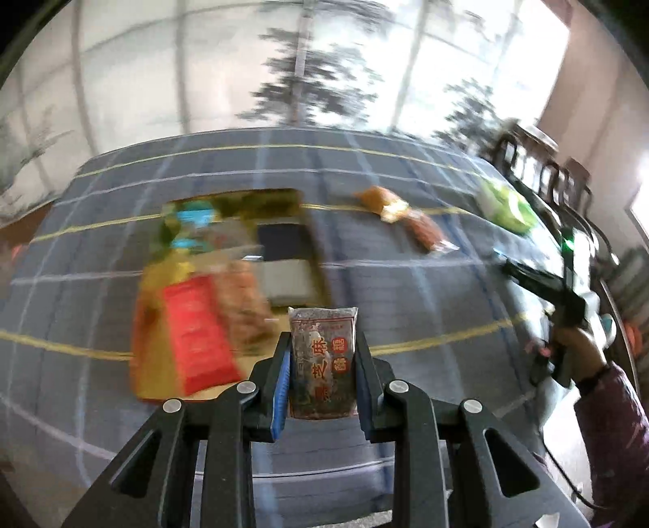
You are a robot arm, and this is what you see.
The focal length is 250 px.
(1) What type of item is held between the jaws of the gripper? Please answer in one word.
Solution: Packet
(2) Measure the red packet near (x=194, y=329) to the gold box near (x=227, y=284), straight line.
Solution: ~5.3cm.
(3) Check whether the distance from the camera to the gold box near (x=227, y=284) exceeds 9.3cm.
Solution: Yep.
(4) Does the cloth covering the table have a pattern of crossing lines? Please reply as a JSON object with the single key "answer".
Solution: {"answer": "yes"}
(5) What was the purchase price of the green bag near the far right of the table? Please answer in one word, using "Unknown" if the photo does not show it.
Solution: Unknown
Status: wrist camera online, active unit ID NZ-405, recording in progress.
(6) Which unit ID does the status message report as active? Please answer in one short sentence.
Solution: The active unit ID is NZ-405.
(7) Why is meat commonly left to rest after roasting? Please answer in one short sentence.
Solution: Resting helps the meat retain its juices when it is carved.
